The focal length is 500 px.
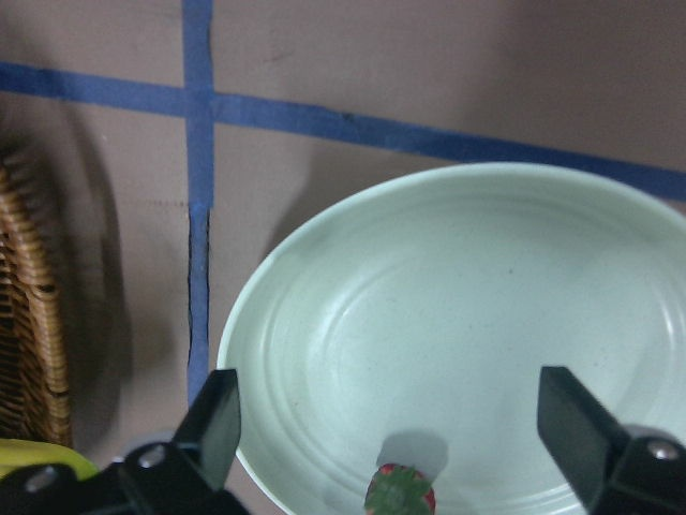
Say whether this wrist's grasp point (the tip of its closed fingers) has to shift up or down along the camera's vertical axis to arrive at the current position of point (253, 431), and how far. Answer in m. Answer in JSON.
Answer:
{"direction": "down", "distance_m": 0.035}

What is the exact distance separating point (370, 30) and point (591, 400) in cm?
11.9

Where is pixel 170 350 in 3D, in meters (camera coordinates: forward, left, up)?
(0.223, 0.080, -0.042)

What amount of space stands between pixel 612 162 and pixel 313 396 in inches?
5.75

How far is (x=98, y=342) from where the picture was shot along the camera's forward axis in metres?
0.225

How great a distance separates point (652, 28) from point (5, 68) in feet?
0.675

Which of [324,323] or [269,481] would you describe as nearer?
[324,323]

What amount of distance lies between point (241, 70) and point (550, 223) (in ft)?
0.368

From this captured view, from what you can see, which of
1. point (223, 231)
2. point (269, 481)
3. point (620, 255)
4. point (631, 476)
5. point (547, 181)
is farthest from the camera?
point (269, 481)

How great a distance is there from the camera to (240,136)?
0.172 metres

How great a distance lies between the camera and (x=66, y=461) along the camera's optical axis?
0.570 feet

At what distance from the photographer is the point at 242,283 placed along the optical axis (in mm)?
202

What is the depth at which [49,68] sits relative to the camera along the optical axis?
168 millimetres

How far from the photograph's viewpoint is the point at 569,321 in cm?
18.7

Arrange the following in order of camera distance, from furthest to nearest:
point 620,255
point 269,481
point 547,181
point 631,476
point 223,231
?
point 269,481
point 223,231
point 620,255
point 547,181
point 631,476

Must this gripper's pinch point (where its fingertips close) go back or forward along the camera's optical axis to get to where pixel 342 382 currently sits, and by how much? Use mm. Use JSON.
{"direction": "forward", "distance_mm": 53}

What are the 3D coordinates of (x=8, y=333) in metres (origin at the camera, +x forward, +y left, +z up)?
(0.212, 0.146, -0.033)

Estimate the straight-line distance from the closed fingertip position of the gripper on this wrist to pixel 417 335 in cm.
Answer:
4.1

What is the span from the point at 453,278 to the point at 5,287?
179 mm

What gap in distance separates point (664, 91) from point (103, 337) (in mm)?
234

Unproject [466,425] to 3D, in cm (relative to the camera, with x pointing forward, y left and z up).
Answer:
(21.7, -5.0, -7.3)

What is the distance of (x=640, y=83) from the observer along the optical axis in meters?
0.150

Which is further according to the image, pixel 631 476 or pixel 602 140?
pixel 602 140

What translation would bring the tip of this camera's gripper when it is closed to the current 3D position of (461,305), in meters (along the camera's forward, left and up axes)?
(0.029, -0.030, 0.020)

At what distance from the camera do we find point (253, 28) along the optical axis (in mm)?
155

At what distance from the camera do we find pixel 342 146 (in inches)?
6.67

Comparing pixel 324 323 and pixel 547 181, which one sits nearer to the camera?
pixel 547 181
